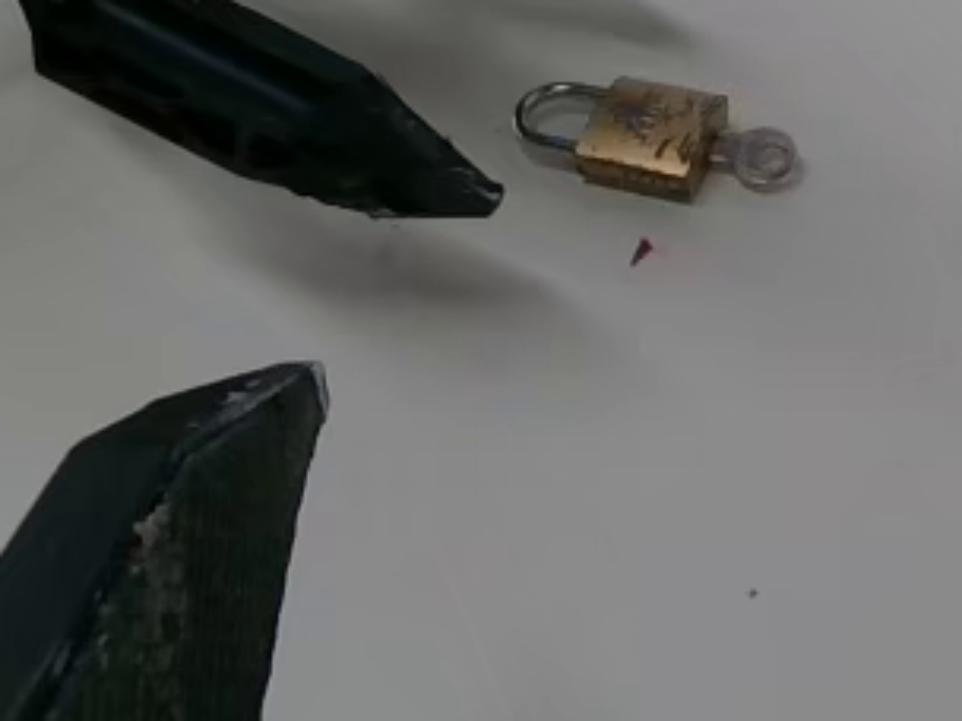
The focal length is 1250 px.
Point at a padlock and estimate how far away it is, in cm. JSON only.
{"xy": [656, 140], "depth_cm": 23.4}
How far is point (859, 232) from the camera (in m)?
0.223
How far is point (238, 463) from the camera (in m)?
0.083
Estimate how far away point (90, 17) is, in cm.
19.6
